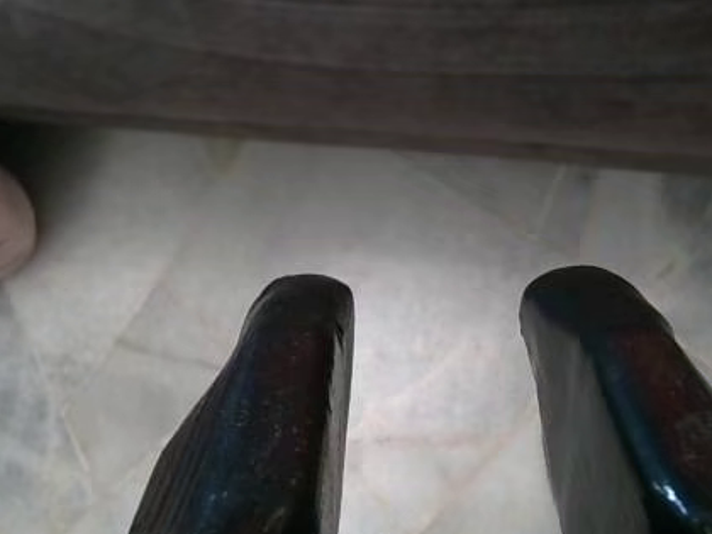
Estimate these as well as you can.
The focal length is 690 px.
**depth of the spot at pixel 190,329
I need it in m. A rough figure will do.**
0.76 metres, roughly.

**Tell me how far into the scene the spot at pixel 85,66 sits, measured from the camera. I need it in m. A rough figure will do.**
It's roughly 0.43 metres from the lens.

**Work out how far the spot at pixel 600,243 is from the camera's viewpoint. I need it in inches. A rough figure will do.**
26 inches, roughly.

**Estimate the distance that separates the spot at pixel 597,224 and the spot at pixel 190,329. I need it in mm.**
roughly 440 millimetres

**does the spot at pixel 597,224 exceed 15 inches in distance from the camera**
yes

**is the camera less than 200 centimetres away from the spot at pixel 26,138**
yes

